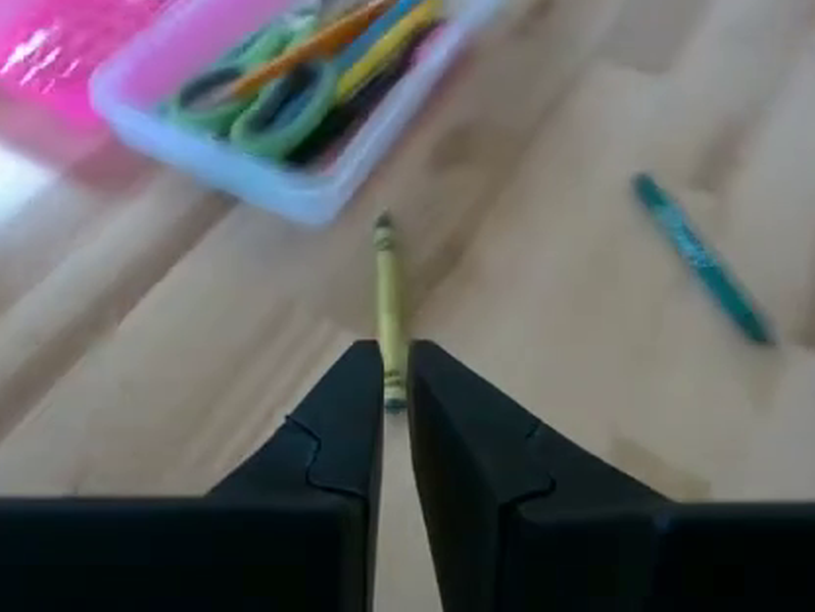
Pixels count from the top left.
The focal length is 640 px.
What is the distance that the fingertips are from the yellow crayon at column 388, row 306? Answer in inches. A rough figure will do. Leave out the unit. 6
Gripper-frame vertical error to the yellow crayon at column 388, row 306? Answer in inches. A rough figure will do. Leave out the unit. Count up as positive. -2
